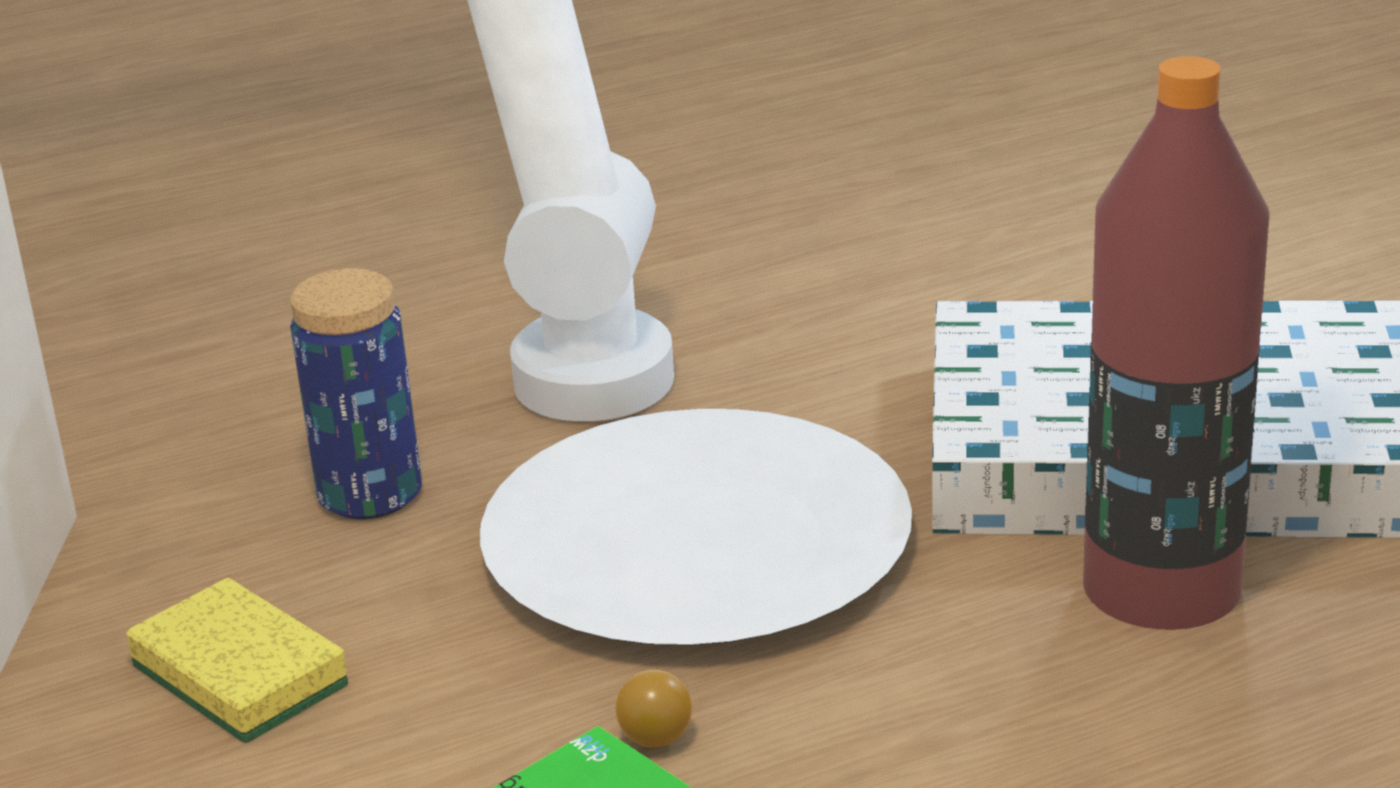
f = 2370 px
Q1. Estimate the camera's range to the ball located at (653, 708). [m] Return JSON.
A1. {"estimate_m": 1.20}

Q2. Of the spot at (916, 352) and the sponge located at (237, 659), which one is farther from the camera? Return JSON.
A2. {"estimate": "spot at (916, 352)"}

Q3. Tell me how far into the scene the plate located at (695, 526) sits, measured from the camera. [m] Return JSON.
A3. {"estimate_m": 1.40}

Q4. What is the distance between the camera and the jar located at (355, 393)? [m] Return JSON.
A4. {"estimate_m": 1.39}

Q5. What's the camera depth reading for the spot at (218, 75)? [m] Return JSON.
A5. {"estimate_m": 2.09}

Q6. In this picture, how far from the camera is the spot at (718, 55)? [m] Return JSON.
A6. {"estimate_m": 2.07}

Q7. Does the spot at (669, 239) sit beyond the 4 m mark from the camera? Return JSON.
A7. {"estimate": false}

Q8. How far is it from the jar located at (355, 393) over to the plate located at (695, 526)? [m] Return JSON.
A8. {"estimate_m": 0.21}

